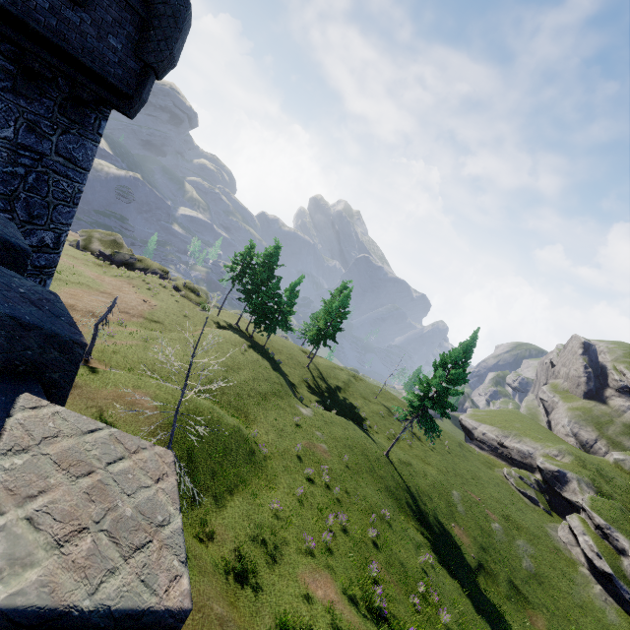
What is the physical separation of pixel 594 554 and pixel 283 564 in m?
36.9

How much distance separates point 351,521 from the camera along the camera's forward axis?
19.5 meters

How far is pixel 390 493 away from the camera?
2688 cm

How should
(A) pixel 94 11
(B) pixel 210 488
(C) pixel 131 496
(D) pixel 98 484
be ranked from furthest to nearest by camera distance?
(B) pixel 210 488, (A) pixel 94 11, (C) pixel 131 496, (D) pixel 98 484

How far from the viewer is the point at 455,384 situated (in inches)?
1137

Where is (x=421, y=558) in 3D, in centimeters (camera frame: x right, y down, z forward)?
(709, 1618, 2092)

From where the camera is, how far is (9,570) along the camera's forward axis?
4.75ft

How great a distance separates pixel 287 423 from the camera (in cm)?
2641

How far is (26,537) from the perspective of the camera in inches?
62.6

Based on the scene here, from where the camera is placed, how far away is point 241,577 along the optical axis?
1304 cm

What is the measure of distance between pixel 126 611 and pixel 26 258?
5.93m

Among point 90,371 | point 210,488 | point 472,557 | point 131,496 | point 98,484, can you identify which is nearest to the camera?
point 98,484

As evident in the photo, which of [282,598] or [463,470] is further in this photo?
[463,470]

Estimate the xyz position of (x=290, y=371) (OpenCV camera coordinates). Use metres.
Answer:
(-3.21, 7.52, 41.88)

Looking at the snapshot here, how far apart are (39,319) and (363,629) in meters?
17.2

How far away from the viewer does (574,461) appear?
44938 mm

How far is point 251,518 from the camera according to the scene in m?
15.9

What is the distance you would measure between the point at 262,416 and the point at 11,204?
833 inches

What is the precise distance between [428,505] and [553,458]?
3033 cm

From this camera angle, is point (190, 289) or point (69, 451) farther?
point (190, 289)

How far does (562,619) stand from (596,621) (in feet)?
12.2

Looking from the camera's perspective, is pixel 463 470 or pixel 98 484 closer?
pixel 98 484

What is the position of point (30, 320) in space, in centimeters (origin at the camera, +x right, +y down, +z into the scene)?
(-307, 6, 339)
